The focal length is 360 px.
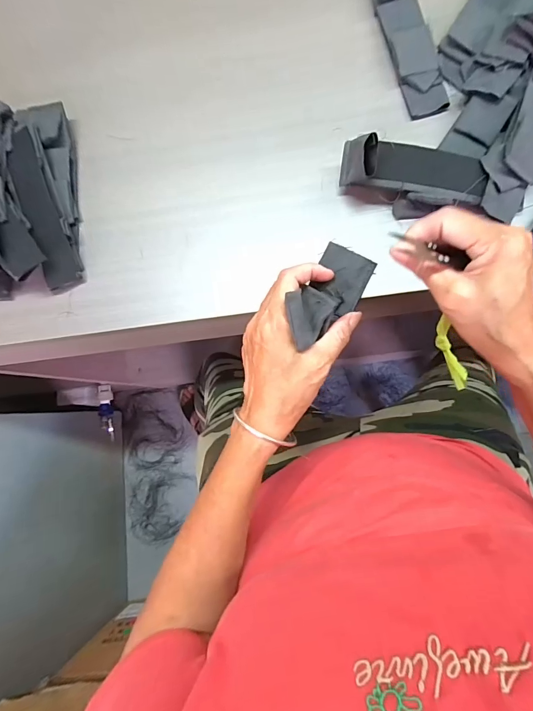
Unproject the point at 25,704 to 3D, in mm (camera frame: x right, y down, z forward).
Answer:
(-396, 584, 646)

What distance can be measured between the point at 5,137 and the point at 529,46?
0.588 metres

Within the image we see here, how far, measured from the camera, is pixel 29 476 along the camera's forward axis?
0.919m

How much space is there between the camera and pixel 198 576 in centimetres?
28.6

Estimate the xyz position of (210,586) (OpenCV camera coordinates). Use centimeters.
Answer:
(-4.1, 18.0, 28.7)

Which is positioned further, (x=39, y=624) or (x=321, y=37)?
(x=39, y=624)

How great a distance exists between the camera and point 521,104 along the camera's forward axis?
1.147 feet

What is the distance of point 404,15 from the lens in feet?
1.343

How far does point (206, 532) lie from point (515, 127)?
477 millimetres

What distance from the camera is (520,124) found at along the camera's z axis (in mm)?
342

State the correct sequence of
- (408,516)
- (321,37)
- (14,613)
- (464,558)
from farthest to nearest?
(14,613) > (321,37) > (408,516) > (464,558)

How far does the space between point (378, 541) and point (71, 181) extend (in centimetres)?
50.9

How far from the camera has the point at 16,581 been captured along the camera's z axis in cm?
84.5

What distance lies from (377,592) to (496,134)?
453mm

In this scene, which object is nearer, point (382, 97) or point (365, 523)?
point (365, 523)

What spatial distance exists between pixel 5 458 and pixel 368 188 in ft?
3.076

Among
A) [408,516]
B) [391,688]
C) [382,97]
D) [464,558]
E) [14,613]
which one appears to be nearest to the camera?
[391,688]

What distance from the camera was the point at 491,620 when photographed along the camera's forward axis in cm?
18.3

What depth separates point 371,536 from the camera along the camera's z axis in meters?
0.251

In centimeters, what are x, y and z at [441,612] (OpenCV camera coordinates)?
(9.8, 14.2, 19.3)

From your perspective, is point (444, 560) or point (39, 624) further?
point (39, 624)

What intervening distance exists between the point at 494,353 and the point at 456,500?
0.400 ft

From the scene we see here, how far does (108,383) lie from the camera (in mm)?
1002
